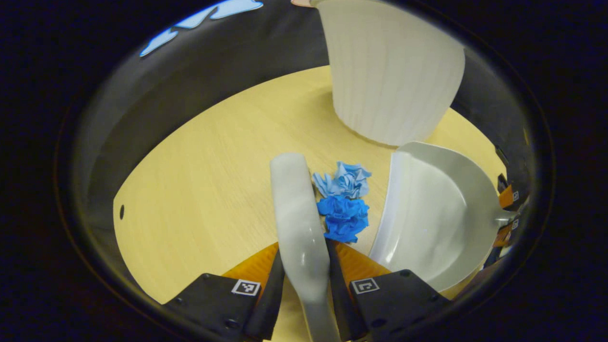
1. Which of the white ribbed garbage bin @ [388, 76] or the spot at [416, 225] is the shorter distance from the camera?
Looks like the white ribbed garbage bin @ [388, 76].
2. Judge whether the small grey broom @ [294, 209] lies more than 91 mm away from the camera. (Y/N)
Y.
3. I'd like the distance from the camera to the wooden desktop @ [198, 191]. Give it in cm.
Its depth is about 21.1 cm.
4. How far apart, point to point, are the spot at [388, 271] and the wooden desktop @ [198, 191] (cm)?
Straight line: 27.7 cm.
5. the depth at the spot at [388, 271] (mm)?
72 mm.
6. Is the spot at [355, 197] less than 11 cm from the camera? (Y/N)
N.
